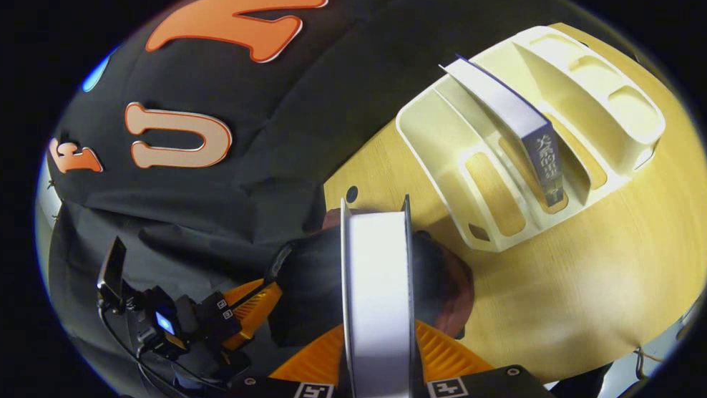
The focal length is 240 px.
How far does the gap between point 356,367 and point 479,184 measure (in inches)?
15.44

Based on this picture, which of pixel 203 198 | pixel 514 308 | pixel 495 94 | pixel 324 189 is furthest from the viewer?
pixel 324 189

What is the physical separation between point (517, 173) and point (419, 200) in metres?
0.223

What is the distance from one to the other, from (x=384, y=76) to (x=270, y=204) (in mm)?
512

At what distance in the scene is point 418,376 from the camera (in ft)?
0.214

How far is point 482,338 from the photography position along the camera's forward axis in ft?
0.922

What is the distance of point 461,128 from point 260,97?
0.390 m

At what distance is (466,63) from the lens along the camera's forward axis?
0.629 ft

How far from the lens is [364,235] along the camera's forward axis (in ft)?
0.405

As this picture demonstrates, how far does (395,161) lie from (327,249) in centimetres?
38.1

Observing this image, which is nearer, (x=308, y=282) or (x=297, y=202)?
(x=308, y=282)

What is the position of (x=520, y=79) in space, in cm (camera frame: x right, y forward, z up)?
(26.0, 25.1, 23.6)

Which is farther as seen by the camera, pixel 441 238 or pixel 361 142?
pixel 361 142

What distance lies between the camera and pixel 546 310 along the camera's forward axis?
0.712 feet

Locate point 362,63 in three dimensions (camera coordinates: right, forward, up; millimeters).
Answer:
(11, 390, 313)

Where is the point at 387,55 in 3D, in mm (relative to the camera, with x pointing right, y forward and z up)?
(60, 381, 337)

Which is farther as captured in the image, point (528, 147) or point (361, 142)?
point (361, 142)

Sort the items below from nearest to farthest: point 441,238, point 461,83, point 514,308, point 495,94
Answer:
point 495,94 → point 461,83 → point 514,308 → point 441,238

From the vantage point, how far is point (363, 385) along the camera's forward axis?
0.277 feet

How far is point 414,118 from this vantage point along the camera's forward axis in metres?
0.328

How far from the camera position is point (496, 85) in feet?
0.521

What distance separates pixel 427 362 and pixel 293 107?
1.712 ft

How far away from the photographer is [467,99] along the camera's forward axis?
0.978 feet
